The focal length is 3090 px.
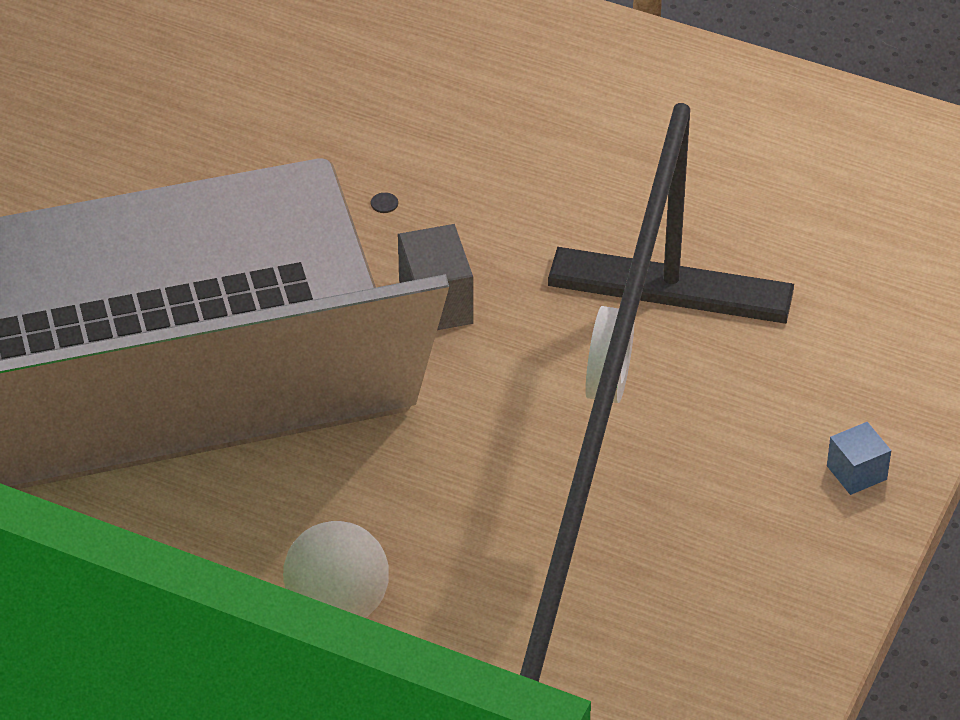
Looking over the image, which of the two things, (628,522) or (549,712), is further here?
(628,522)

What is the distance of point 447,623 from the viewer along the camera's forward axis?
1857 millimetres

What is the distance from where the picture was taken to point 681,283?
2.037 m

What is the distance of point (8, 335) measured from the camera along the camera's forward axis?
6.576ft

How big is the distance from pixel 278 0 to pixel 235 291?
312 mm

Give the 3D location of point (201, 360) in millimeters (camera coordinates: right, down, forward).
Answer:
(-161, 0, 1785)

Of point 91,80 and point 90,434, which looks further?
point 91,80

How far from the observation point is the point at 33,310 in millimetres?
2021

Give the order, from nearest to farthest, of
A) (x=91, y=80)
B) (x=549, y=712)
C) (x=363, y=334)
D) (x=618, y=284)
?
(x=549, y=712)
(x=363, y=334)
(x=618, y=284)
(x=91, y=80)

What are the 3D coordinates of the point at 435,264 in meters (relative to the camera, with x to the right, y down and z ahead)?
(-0.029, -0.062, 2.002)

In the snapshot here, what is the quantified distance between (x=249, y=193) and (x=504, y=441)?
0.905 ft

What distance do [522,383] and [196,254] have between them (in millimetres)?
241

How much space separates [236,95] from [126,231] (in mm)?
164

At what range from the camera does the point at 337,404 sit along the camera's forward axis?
192.8cm

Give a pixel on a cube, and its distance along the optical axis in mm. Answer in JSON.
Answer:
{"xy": [858, 458], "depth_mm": 1911}

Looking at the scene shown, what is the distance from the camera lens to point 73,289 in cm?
203.4

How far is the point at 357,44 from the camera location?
7.286ft

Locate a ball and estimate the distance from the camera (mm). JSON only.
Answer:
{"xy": [338, 567], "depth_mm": 1812}

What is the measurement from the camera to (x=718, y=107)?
2174 millimetres
